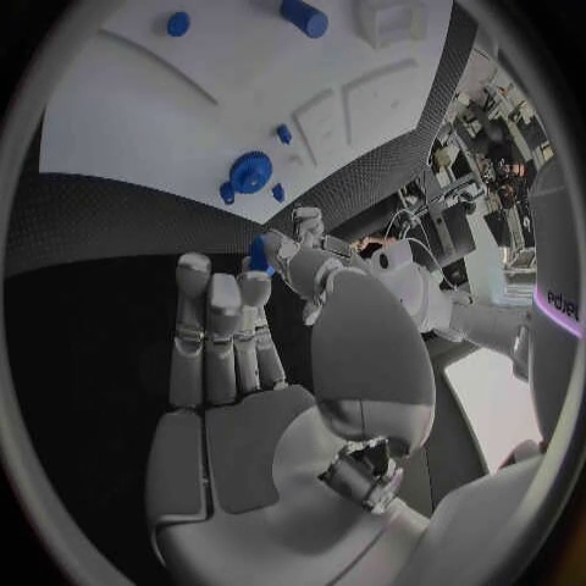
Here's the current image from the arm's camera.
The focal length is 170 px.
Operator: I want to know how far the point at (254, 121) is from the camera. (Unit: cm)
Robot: 14.0
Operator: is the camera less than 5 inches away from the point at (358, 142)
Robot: no
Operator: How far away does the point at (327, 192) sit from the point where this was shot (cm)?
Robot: 37.1
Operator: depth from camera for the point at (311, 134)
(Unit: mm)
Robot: 180
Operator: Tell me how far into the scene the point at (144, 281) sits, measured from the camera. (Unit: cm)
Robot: 25.0
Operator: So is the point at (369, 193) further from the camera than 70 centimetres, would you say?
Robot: no
